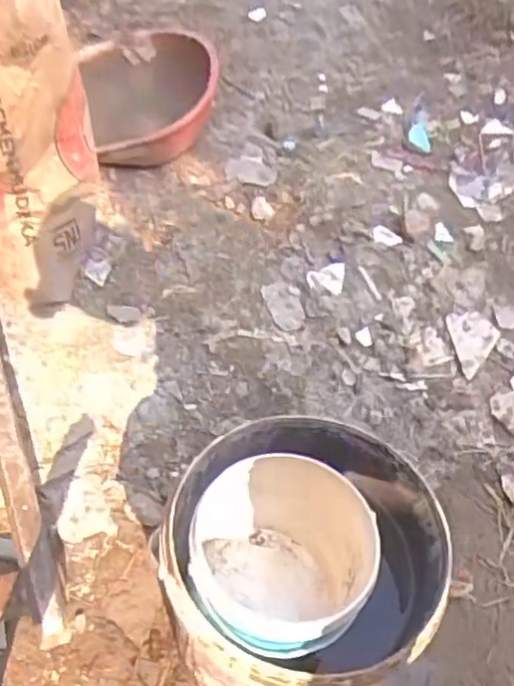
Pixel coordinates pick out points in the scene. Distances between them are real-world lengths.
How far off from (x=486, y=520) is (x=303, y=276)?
0.606 m

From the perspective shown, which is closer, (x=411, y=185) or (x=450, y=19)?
(x=411, y=185)

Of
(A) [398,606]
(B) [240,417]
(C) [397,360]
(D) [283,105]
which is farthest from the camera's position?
(D) [283,105]

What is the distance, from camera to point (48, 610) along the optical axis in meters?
0.778

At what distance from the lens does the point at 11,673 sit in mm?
897

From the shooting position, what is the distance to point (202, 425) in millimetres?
1206

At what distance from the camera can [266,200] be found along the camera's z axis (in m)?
1.580

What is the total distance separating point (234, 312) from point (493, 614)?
2.356ft

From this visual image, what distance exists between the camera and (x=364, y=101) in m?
1.867

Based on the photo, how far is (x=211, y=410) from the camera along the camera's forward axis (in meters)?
1.224

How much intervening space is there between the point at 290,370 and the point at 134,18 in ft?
4.062

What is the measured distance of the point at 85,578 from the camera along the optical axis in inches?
39.22

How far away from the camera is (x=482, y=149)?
5.761 feet

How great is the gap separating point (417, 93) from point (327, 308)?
0.776 metres

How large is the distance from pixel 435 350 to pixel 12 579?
0.901 metres

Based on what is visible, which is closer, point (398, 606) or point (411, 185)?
point (398, 606)

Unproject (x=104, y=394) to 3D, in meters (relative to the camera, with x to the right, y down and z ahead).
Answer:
(-0.276, 0.096, 1.211)

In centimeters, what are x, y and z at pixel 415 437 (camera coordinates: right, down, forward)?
(28.5, 17.6, 124.2)

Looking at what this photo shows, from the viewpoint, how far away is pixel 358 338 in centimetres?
136.1

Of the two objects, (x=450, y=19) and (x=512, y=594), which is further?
(x=450, y=19)

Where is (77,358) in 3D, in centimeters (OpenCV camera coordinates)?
(-33.6, 3.3, 126.4)

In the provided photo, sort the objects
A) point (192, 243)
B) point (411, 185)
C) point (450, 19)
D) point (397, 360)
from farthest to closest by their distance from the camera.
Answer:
point (450, 19)
point (411, 185)
point (192, 243)
point (397, 360)

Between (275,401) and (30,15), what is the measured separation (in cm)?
69.8
